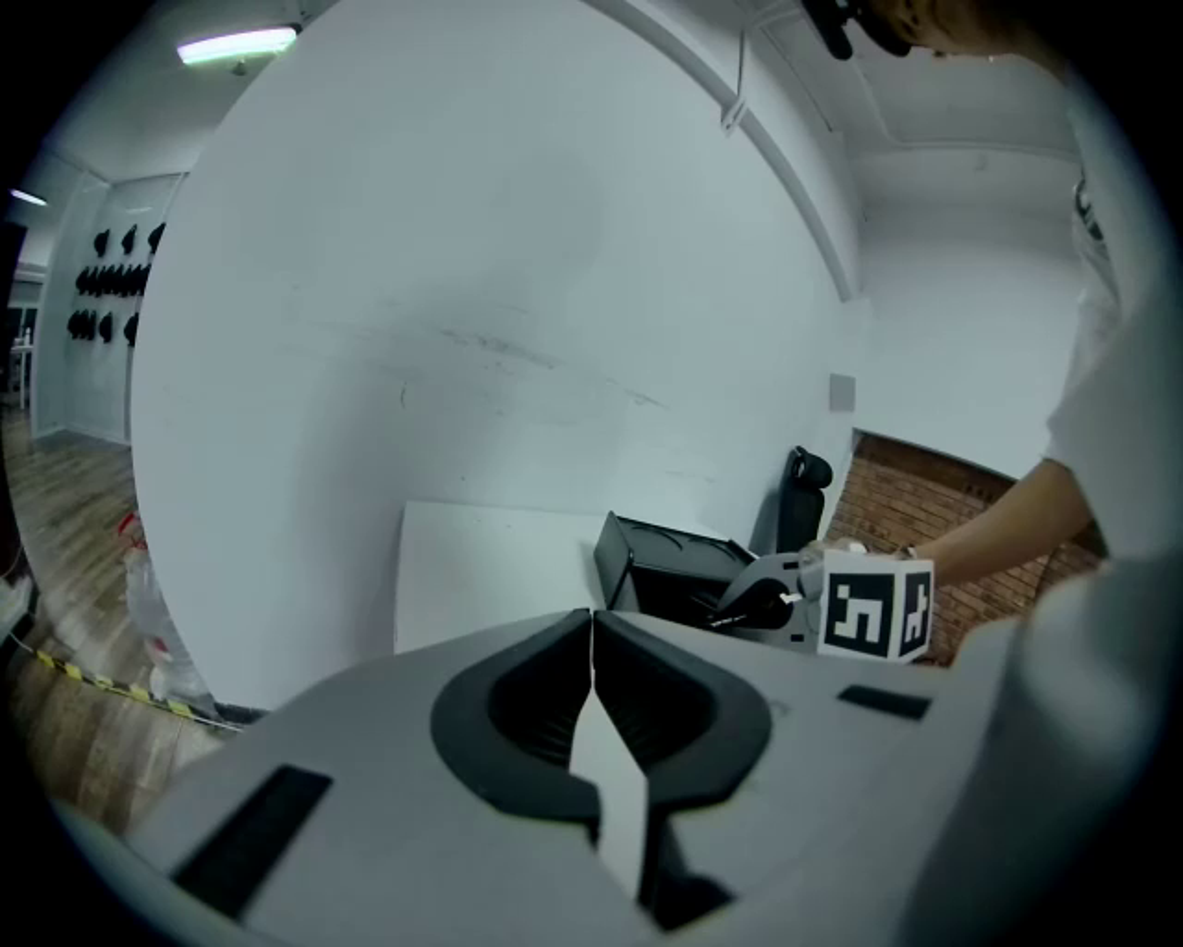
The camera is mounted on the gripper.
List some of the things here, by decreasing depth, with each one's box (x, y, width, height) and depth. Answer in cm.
black office chair: [776, 446, 58, 107], 111.8 cm
black box: [593, 512, 163, 115], 31.3 cm

